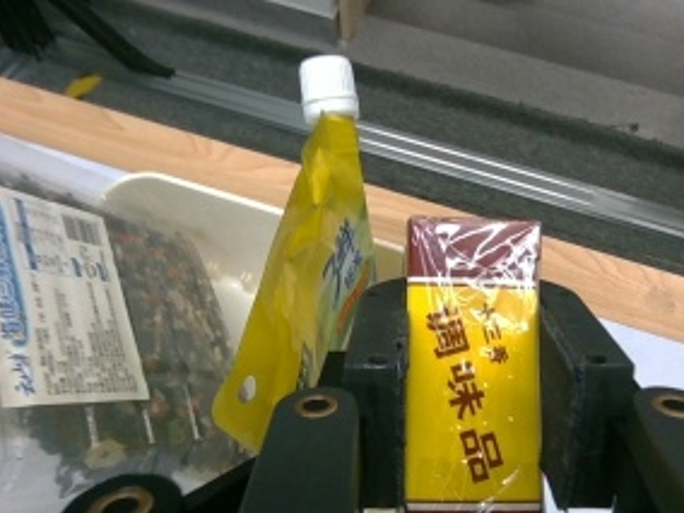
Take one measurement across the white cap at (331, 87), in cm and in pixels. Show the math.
Physical size ≈ 1.8 cm
Edges: (303, 92), (352, 84)
Size in pixels = √((352 - 303)² + (92 - 84)²) = 50 px
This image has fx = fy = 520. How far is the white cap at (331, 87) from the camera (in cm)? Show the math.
Depth = focal length · physical size / size in pixels = 520 · 1.8 / 50 = 18.7 cm
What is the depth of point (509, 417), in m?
0.090
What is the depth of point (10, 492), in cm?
16.8
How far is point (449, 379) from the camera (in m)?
0.092
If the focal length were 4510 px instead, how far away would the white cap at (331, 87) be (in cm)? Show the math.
Depth = focal length · physical size / size in pixels = 4510 · 1.8 / 50 = 162.4 cm
